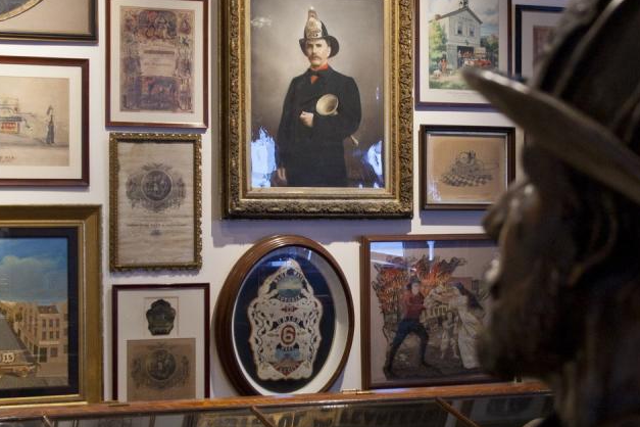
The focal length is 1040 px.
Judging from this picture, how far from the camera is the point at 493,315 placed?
39.0 inches

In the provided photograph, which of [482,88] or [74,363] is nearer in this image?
[482,88]

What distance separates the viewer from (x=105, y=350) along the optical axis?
4295 millimetres

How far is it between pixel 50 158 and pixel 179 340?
2.96 feet

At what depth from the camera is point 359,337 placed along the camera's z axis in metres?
4.60

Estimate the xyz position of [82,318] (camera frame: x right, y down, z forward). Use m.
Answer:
(-0.95, 0.42, 4.24)

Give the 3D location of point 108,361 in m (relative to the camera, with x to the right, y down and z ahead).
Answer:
(-0.86, 0.60, 4.30)

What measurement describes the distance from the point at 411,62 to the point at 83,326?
1.81 meters

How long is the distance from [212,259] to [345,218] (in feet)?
1.97

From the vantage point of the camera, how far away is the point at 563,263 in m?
0.92

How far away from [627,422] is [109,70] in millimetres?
3675

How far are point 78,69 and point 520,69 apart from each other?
6.53 ft

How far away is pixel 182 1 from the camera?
438 centimetres

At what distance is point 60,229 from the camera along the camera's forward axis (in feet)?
13.9

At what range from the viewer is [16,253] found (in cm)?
421

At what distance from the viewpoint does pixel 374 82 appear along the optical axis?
459 cm

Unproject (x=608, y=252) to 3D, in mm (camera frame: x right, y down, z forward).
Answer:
(249, 34, 887)

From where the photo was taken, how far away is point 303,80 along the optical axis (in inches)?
177

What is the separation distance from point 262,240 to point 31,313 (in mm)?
972

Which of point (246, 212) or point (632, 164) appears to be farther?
point (246, 212)
